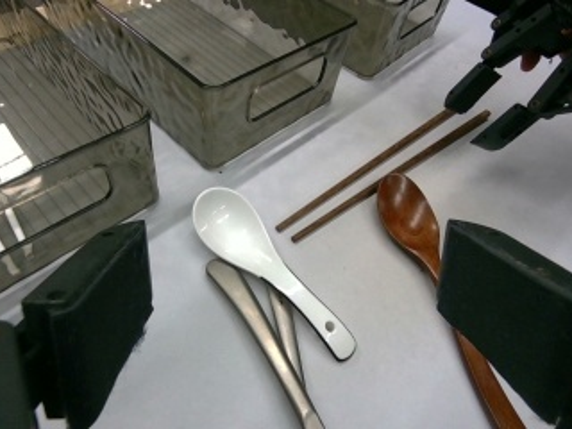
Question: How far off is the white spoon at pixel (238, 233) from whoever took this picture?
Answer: 25.4 centimetres

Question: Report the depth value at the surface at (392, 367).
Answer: 22.9 centimetres

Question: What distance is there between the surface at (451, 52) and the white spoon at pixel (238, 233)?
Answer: 35.7 centimetres

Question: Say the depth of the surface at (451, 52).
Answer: 45.4 centimetres

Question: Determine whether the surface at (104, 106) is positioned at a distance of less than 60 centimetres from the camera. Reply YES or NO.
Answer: YES

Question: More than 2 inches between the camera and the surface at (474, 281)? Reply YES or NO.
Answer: YES

